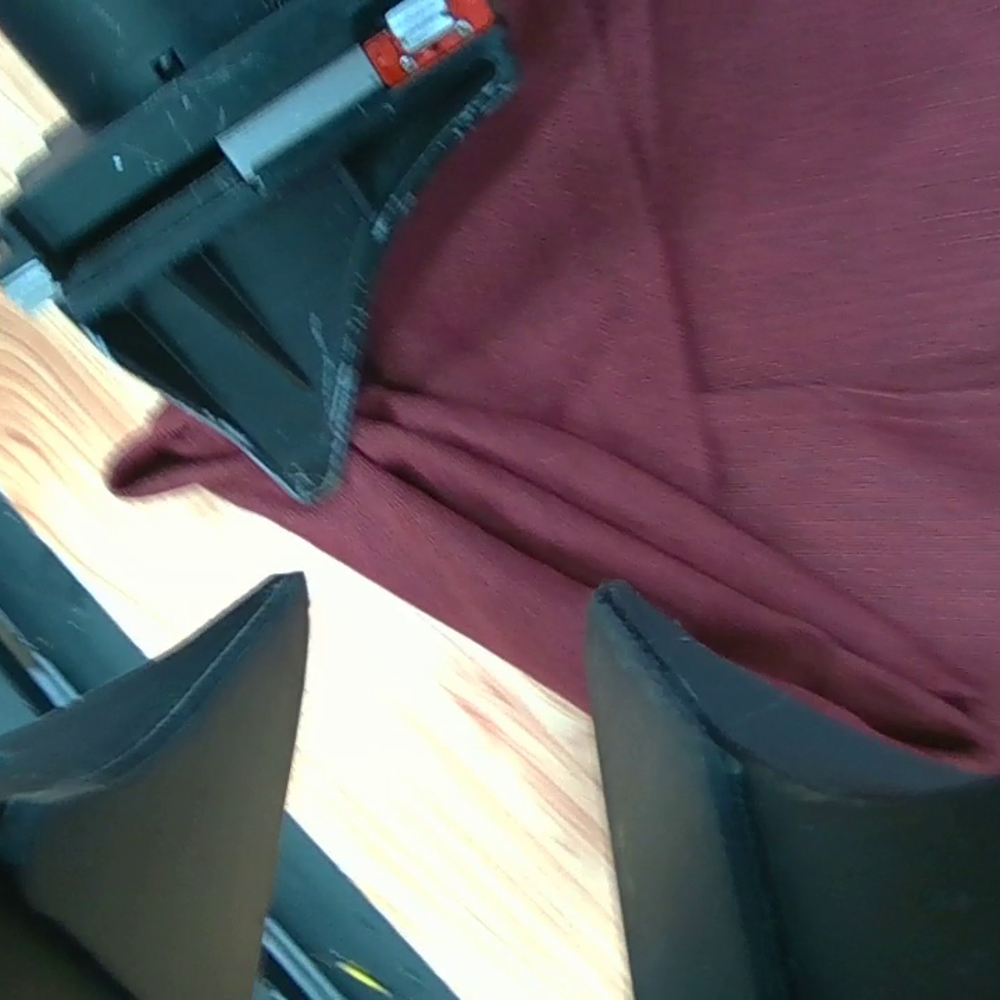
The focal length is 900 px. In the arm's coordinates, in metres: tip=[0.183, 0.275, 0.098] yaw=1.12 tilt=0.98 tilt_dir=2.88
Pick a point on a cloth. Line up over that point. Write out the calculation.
Cloth: at (861, 324)
Going straight down, the gripper lands at: (533, 586)
Error right in the picture: about 0.078 m
Error up in the picture: about 0.061 m
Picture right, in the arm's axes = (cos(yaw), sin(yaw)) = (cos(1.12), sin(1.12)) = (0.436, 0.900)
Picture up, in the arm's axes = (-sin(yaw), cos(yaw)) = (-0.900, 0.436)
Move = error right * picture right + error up * picture up = 0.078 * (0.436, 0.900) + 0.061 * (-0.900, 0.436) = (-0.021, 0.097) m
Target = tip + move = (0.183, 0.275) + (-0.021, 0.097) = (0.162, 0.372) m
Distance to move = sqrt((-0.021)^2 + 0.097^2) = 0.099 m
Lined up to begin with (within 0.02 m)? 0.099 >= 0.02, so no
